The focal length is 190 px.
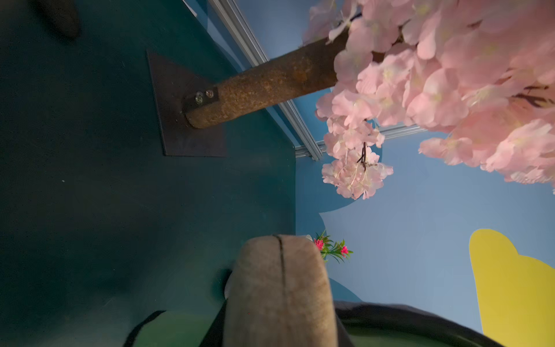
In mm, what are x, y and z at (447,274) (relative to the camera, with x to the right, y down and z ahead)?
(483, 221, 537)

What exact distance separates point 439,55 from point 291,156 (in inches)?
22.87

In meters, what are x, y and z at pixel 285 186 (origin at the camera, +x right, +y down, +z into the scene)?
(0.039, -0.004, 0.650)

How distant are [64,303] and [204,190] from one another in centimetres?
20.2

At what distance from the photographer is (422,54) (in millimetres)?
143

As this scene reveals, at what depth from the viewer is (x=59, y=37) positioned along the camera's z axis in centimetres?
19.6

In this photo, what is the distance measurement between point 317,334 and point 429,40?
0.619 ft

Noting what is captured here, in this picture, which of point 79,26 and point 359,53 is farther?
point 79,26

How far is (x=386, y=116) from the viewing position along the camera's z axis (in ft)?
0.591

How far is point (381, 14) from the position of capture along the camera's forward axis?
158 mm

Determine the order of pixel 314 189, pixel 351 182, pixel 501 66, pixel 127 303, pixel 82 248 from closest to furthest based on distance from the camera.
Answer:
pixel 501 66 < pixel 82 248 < pixel 127 303 < pixel 351 182 < pixel 314 189

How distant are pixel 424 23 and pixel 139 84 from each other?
311 mm

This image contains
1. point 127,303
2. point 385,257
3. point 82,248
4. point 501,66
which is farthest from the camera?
point 385,257

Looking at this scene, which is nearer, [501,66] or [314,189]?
[501,66]

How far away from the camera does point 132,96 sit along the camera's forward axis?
0.824 ft

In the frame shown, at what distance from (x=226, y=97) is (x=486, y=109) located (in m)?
0.271

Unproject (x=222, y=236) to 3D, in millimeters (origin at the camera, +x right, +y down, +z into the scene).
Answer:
(-98, 85, 370)

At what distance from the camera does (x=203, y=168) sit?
34.5cm

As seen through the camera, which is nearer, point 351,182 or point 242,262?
point 242,262

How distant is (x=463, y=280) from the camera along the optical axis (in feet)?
1.710

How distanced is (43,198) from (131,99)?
0.139 metres

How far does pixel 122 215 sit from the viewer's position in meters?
0.229

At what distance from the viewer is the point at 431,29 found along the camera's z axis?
13.4 centimetres
